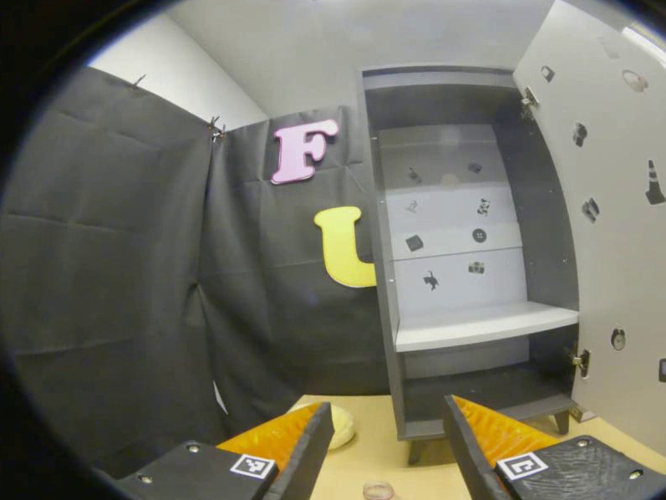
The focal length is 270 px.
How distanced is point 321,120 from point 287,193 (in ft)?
1.482

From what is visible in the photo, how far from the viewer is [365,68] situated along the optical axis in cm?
50.5

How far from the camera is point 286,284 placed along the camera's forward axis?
95.6 cm

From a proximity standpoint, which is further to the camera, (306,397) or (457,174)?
(306,397)

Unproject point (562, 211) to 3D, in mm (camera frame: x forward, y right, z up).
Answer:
(393, 460, 103)

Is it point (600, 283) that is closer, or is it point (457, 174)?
point (600, 283)

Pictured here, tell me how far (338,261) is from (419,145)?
514 mm

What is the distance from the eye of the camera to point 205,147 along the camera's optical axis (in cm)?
113.9

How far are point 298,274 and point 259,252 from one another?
0.192 metres

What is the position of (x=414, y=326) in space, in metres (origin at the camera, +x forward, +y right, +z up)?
(0.537, 0.174, -0.189)

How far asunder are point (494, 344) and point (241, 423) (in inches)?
43.17

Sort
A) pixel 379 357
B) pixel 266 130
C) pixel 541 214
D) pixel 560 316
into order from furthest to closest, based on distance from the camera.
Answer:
pixel 266 130 > pixel 379 357 > pixel 541 214 > pixel 560 316

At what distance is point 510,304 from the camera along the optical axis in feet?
1.942

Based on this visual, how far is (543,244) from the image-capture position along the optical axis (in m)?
0.494

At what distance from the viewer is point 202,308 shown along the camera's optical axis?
0.968 m

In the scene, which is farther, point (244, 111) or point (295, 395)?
point (244, 111)

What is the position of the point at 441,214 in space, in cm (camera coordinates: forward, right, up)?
(70.6, 30.3, 11.9)

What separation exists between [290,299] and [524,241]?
2.617 feet

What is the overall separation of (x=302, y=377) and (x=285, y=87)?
267.6cm

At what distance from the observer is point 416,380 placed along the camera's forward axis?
2.078ft

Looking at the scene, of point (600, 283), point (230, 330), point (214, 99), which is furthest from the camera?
point (214, 99)

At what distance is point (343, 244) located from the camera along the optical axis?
925 millimetres

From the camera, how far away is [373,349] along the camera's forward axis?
0.842 m
